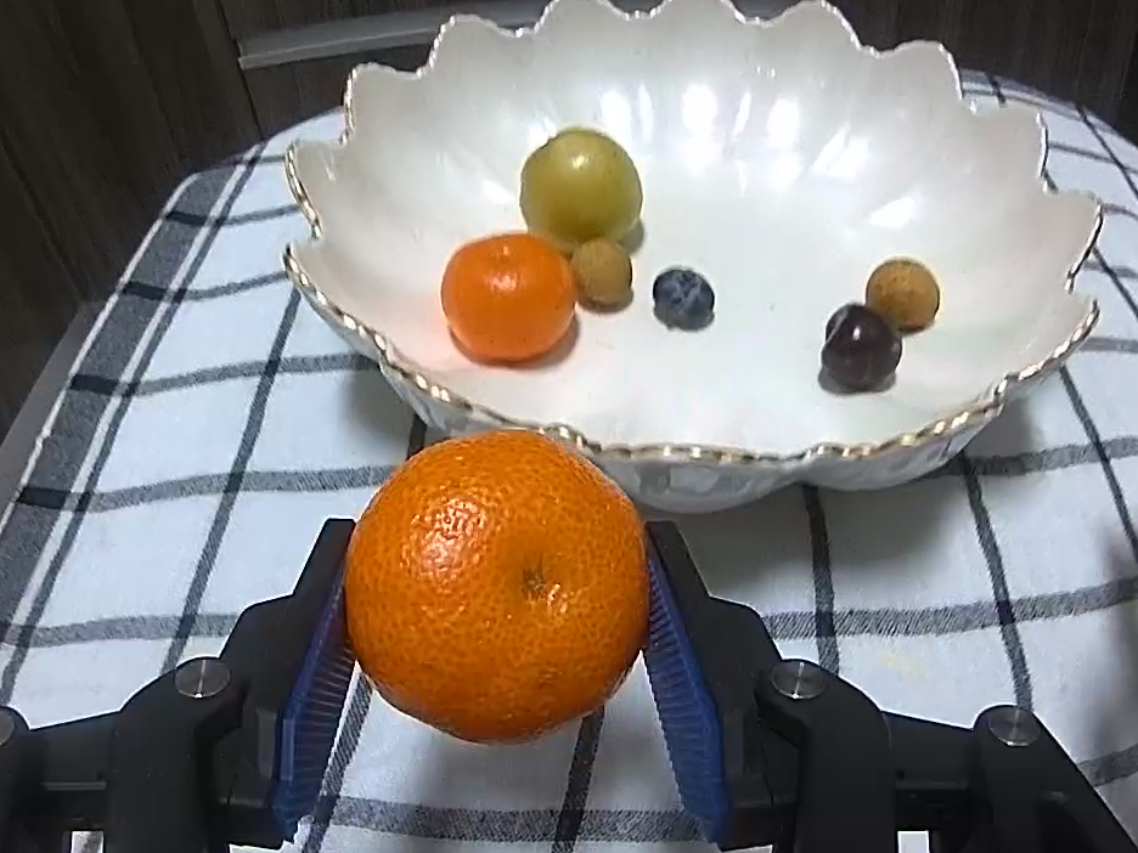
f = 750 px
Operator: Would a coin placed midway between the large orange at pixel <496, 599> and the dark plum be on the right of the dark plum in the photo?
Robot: no
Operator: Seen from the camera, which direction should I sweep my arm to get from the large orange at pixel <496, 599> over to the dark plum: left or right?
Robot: right
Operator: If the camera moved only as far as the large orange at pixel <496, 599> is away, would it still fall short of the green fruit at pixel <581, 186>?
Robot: yes
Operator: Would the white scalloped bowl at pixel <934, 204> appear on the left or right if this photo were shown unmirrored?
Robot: right
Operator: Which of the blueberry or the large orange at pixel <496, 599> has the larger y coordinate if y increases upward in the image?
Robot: the blueberry
